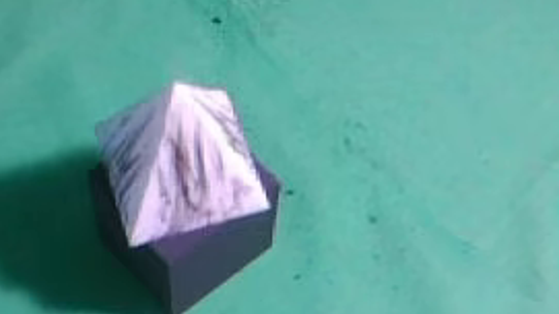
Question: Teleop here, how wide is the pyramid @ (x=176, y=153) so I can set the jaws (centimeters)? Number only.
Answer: 6

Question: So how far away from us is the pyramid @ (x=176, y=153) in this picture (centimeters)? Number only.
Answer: 41

